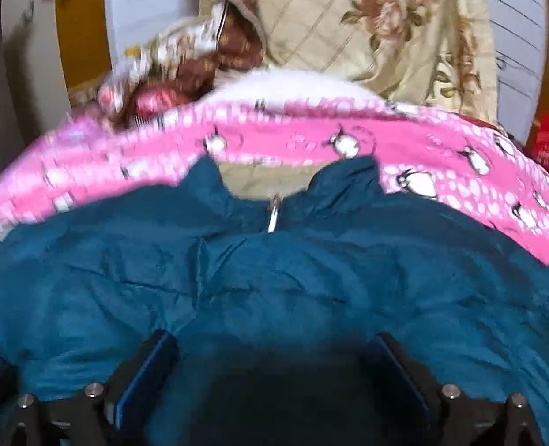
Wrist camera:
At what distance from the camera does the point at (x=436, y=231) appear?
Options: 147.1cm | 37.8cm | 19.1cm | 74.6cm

19.1cm

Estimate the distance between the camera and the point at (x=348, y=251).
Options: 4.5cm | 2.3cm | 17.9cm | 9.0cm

17.9cm

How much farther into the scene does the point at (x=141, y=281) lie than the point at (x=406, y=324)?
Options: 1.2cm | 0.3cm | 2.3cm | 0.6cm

2.3cm

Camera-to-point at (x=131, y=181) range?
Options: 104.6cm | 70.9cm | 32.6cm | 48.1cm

32.6cm

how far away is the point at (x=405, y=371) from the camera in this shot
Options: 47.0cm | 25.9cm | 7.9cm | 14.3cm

7.9cm

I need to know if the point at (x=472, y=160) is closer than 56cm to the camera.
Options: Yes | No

Yes

